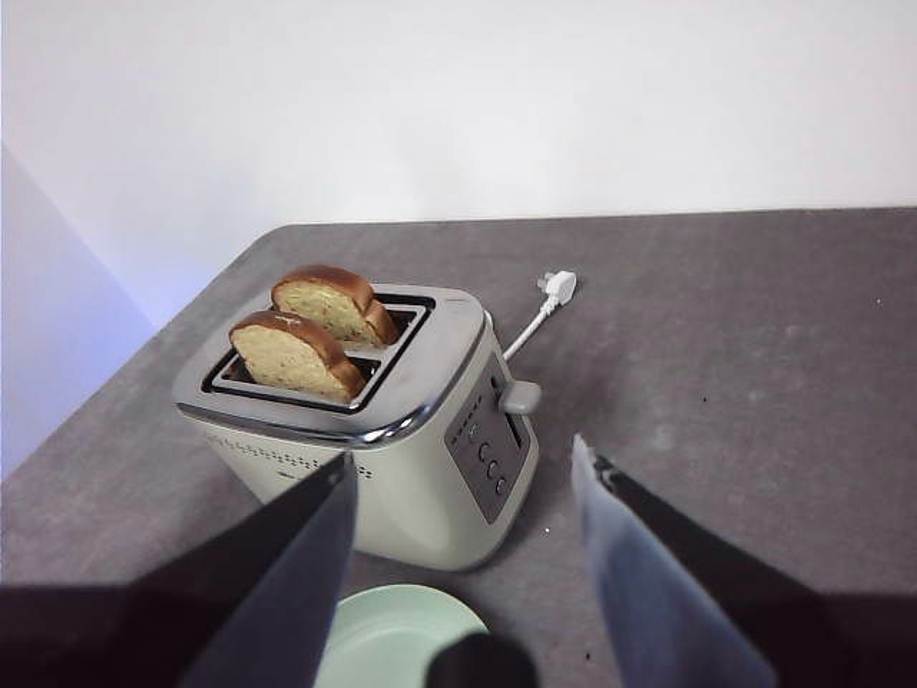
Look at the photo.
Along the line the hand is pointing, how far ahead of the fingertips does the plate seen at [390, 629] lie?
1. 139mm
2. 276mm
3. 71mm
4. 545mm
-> 2
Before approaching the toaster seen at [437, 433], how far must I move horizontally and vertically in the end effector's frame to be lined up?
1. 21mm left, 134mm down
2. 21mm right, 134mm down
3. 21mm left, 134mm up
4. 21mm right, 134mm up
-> 1
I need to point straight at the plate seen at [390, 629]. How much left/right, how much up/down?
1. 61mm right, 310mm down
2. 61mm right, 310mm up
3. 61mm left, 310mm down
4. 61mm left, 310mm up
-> 3
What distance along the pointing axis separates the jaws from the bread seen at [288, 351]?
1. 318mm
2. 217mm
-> 1
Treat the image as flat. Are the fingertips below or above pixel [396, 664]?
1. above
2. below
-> 1
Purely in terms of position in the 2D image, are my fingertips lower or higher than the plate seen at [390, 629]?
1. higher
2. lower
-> 1
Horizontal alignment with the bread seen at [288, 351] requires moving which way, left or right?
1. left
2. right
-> 1
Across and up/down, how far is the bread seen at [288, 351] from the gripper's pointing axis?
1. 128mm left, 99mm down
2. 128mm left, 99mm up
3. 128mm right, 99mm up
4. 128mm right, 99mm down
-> 1
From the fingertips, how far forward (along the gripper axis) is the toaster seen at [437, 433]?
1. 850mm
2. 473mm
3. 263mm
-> 3
